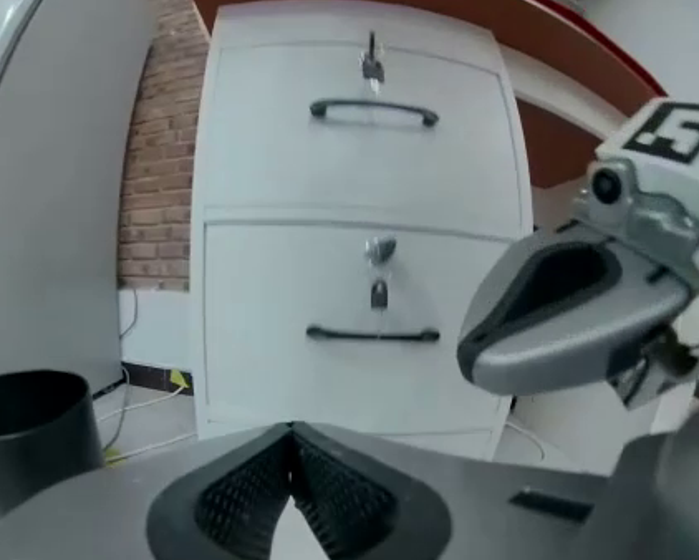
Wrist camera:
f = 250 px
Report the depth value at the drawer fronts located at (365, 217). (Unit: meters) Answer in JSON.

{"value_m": 0.216}

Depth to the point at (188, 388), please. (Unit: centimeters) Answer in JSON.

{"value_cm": 66.8}

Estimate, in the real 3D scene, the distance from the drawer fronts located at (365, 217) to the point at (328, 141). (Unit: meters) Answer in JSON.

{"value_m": 0.075}

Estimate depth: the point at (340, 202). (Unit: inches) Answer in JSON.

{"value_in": 8.4}

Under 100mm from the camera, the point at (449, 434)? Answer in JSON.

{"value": false}

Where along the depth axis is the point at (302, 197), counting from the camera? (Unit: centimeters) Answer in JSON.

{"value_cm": 20.7}

